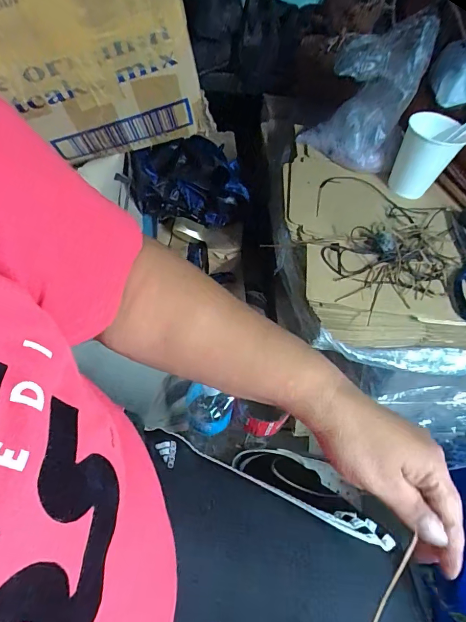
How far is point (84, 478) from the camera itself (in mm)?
163

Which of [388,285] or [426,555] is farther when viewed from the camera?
[388,285]

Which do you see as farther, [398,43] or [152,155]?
[152,155]

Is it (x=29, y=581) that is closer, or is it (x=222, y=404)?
(x=29, y=581)

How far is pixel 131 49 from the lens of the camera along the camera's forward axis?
0.365 m

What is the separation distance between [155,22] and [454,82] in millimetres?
404

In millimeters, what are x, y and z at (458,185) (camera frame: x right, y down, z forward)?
(304, -169, 525)

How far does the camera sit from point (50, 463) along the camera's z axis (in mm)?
151

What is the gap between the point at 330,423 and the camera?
259mm

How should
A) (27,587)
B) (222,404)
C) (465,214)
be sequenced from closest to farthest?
(27,587) → (465,214) → (222,404)

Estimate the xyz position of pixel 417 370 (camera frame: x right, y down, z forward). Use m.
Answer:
(0.201, 0.065, 0.424)

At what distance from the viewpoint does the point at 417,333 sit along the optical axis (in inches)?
16.82

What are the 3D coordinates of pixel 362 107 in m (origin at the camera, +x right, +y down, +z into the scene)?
(0.175, -0.275, 0.527)

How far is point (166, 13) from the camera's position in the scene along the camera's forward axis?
0.342 meters

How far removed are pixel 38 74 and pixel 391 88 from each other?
1.342ft

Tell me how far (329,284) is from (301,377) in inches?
7.19

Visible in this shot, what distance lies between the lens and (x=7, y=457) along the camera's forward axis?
0.139 metres

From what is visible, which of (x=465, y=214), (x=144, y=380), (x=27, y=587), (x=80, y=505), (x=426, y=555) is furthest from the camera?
(x=144, y=380)

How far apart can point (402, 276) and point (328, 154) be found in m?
0.220

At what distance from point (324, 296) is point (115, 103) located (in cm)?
29.9

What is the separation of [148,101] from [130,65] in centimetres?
4.0

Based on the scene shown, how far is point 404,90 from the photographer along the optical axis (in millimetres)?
468

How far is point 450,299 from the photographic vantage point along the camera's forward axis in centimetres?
42.6
